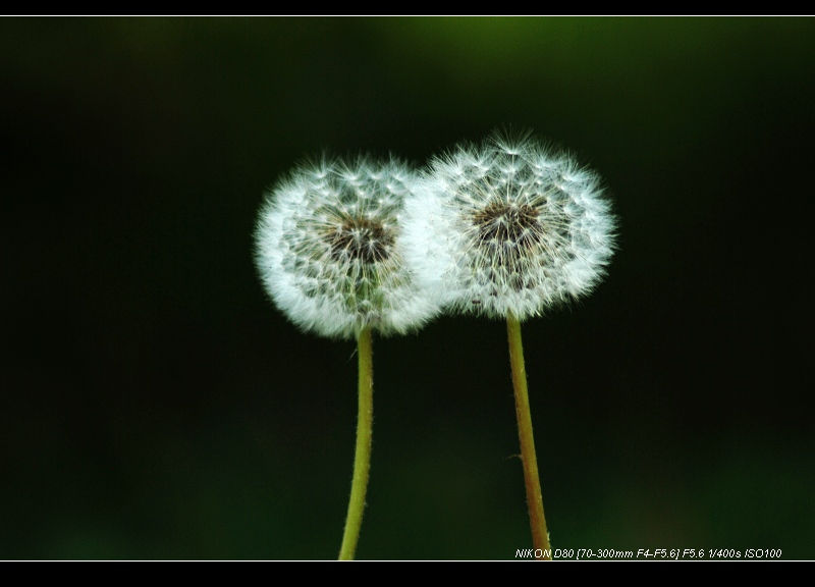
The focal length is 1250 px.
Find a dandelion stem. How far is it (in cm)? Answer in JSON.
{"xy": [527, 437], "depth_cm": 23.8}
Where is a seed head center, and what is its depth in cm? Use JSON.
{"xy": [507, 224], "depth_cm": 27.3}
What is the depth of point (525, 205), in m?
0.275
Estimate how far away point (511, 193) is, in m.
0.278
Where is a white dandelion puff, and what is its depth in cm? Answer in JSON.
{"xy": [509, 228], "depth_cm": 27.3}
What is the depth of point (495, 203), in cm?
27.7
